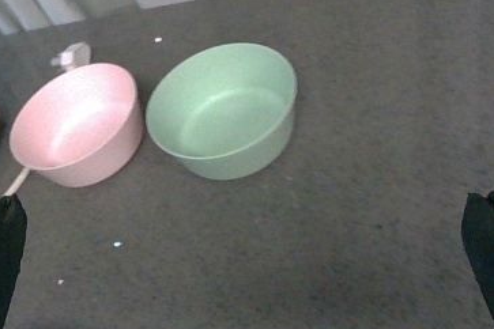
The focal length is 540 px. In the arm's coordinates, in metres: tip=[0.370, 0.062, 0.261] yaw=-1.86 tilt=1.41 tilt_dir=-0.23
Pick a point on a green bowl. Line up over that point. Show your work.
Green bowl: at (221, 109)
Where the gripper would land: below the image
Gap right in the image: about -0.063 m
Gap up in the image: about 0.278 m
Image right, in the arm's axes = (cos(yaw), sin(yaw)) = (cos(-1.86), sin(-1.86)) = (-0.285, -0.958)
Image up, in the arm's axes = (-sin(yaw), cos(yaw)) = (0.958, -0.285)
Move = gap right * image right + gap up * image up = -0.063 * (-0.285, -0.958) + 0.278 * (0.958, -0.285) = (0.284, -0.019) m
New position = tip + move = (0.370, 0.062) + (0.284, -0.019) = (0.654, 0.043) m
Length of the move = sqrt(0.284^2 + (-0.019)^2) = 0.285 m
Lined up already (within 0.02 m)? 0.285 >= 0.02, so no
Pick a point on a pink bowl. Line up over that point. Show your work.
Pink bowl: at (79, 129)
Where the gripper would land: below the image
Gap right in the image: about -0.198 m
Gap up in the image: about 0.298 m
Image right, in the arm's axes = (cos(yaw), sin(yaw)) = (cos(-1.86), sin(-1.86)) = (-0.285, -0.958)
Image up, in the arm's axes = (-sin(yaw), cos(yaw)) = (0.958, -0.285)
Move = gap right * image right + gap up * image up = -0.198 * (-0.285, -0.958) + 0.298 * (0.958, -0.285) = (0.342, 0.105) m
New position = tip + move = (0.370, 0.062) + (0.342, 0.105) = (0.712, 0.167) m
Length of the move = sqrt(0.342^2 + 0.105^2) = 0.358 m
Lined up already (within 0.02 m)? 0.358 >= 0.02, so no
